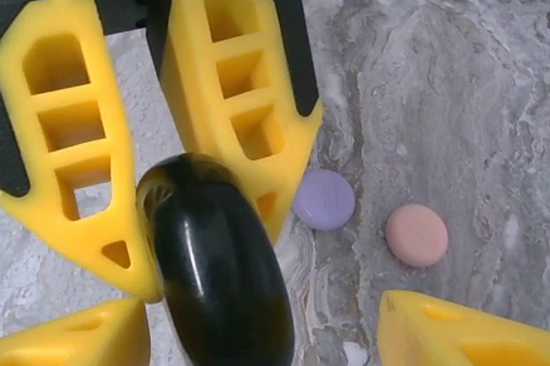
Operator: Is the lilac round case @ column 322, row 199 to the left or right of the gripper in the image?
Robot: right
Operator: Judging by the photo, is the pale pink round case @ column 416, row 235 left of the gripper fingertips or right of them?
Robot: right
